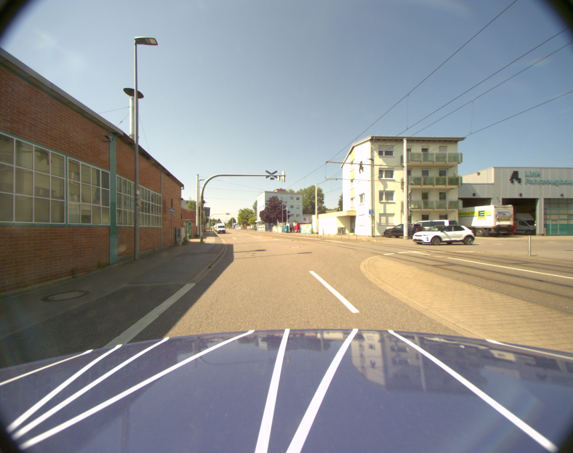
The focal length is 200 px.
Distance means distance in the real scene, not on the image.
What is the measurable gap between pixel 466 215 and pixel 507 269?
2358 centimetres

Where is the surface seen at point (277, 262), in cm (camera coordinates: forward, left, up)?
(928, 47, -153)

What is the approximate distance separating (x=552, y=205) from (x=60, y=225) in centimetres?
4471

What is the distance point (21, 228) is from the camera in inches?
187

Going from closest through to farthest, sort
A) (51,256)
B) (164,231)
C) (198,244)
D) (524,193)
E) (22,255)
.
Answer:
(22,255) < (51,256) < (164,231) < (198,244) < (524,193)

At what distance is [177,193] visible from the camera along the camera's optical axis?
16003 mm

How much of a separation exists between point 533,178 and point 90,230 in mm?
42134

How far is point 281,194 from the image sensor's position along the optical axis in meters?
75.3

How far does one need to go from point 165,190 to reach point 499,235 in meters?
34.5

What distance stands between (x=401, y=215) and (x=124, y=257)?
85.6 feet

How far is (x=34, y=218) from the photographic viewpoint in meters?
5.22

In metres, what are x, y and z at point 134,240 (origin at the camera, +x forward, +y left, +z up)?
(8.33, 6.32, -0.46)

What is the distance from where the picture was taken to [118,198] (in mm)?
7956

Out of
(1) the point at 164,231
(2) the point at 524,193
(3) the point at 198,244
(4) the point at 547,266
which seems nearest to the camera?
(4) the point at 547,266

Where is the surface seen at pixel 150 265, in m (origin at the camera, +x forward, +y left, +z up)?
(8.40, 5.71, -1.51)

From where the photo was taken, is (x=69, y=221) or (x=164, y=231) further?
(x=164, y=231)

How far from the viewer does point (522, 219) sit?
28.9 meters

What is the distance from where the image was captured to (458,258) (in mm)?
9489

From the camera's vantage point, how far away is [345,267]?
7.55 m

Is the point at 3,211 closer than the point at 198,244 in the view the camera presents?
Yes

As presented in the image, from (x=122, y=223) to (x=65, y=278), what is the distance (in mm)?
3050

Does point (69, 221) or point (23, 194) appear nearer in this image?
point (23, 194)

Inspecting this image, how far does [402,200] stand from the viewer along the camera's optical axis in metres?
24.2
